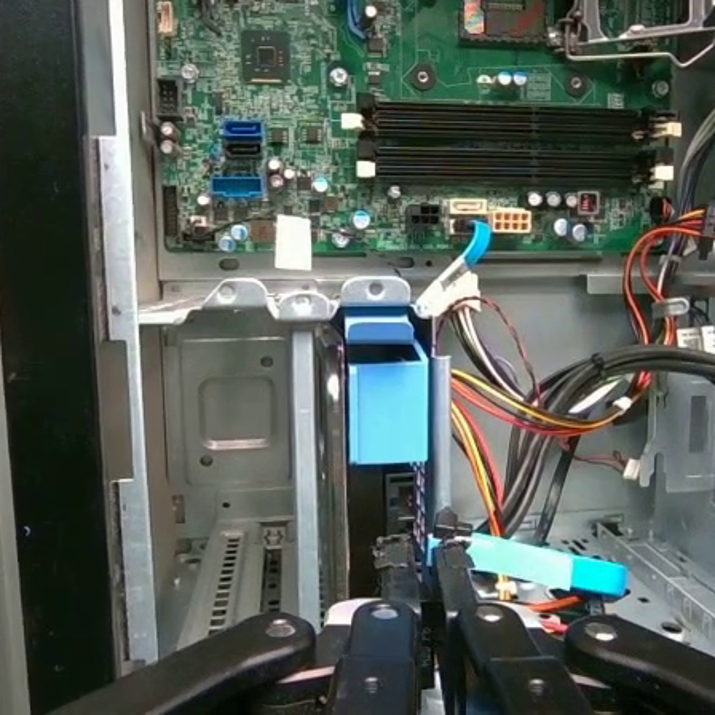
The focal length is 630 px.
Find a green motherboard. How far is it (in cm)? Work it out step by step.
Position in the image: (387, 96)
Edge pixels: (155, 101), (667, 101)
Apparent size = 667 − 155 = 512 px
True size ≈ 25.1 cm
Distance from the camera = focal length × true size / apparent size = 630 × 25.1 / 512 = 30.9 cm
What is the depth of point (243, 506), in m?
0.324
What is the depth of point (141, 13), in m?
0.271
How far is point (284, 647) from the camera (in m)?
0.101
